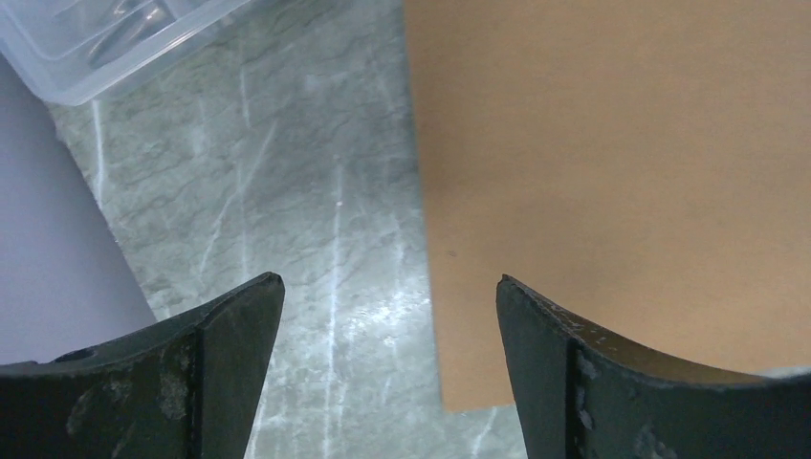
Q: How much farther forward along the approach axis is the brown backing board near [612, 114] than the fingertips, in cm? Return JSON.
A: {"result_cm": 10.7}
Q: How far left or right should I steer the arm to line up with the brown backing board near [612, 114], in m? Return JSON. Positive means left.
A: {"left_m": -0.116}
